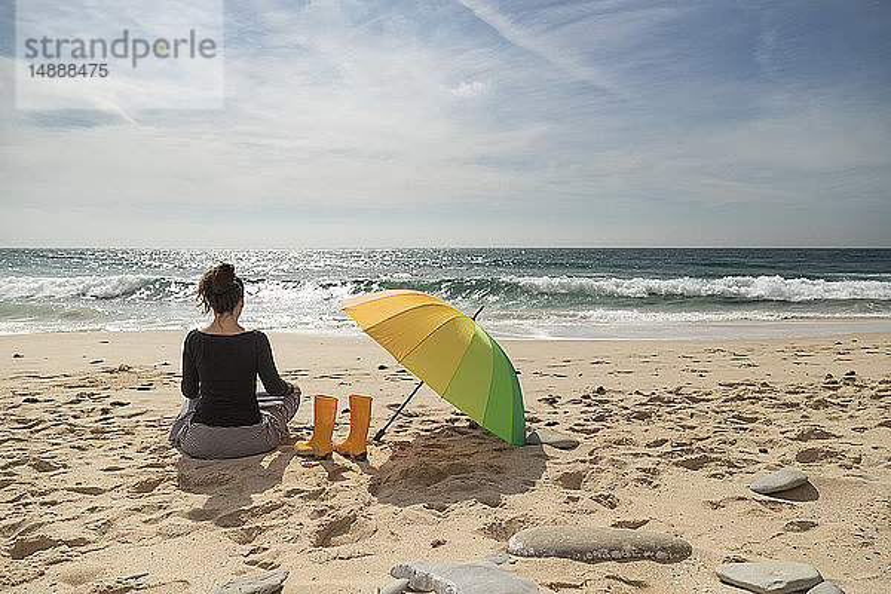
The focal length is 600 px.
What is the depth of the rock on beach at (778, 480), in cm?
344.1
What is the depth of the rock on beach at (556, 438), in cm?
440.2
